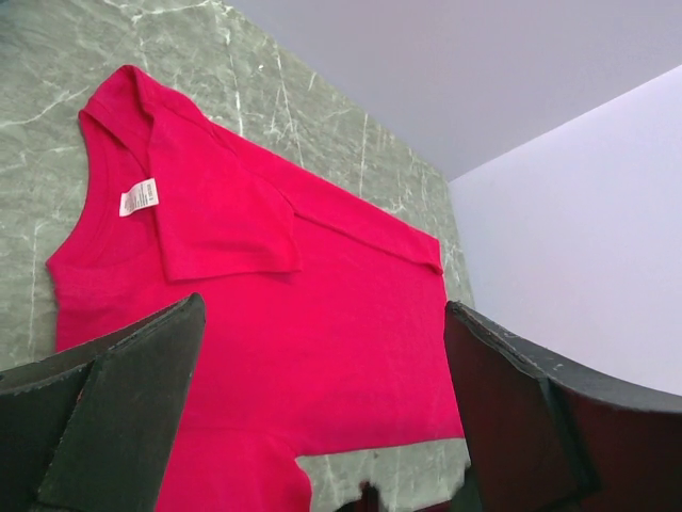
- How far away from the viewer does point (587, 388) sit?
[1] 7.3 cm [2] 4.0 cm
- 1
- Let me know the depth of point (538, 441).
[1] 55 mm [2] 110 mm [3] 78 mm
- 3
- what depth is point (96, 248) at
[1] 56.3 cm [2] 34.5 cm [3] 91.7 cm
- 2
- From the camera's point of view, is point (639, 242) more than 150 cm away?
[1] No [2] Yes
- 1
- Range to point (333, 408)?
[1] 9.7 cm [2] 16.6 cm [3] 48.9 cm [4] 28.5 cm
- 3
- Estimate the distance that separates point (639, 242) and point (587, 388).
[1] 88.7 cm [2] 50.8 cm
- 1
